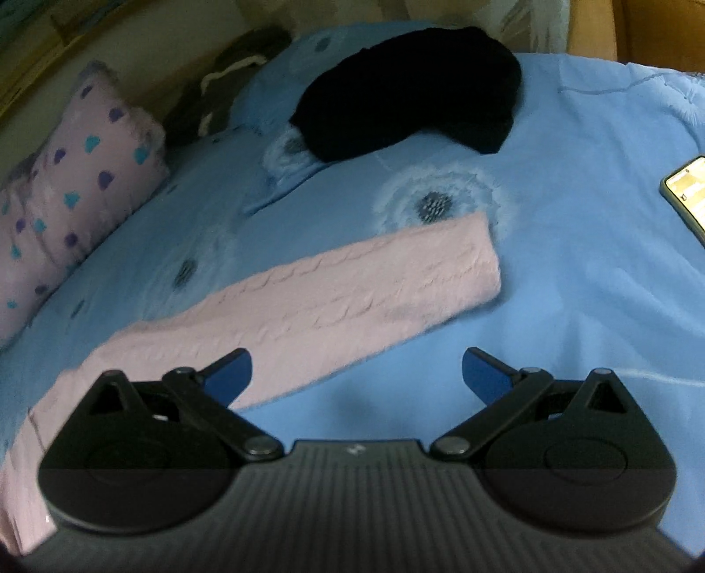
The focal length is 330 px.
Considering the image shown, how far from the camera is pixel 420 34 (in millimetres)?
377

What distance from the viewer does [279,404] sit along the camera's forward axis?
0.647 ft

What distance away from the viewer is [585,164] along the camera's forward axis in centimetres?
23.2

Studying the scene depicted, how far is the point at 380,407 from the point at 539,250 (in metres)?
0.150

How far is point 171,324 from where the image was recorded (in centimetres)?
29.2

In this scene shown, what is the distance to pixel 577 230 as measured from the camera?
7.86 inches

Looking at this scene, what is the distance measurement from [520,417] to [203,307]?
0.958ft

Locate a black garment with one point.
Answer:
(410, 88)

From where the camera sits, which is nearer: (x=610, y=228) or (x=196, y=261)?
(x=610, y=228)

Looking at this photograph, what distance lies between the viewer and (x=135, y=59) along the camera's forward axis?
2.531 feet

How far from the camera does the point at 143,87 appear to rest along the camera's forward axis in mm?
854

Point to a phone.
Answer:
(688,190)

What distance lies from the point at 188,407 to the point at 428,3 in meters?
0.625

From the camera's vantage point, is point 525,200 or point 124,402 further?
point 525,200

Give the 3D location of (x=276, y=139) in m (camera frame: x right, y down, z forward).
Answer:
(-0.118, -0.204, 0.428)

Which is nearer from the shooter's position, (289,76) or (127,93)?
(289,76)

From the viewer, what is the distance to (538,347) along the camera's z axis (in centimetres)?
16.2

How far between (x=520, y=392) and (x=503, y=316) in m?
0.117

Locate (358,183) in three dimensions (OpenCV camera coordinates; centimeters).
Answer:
(-0.1, -10.4, 33.7)
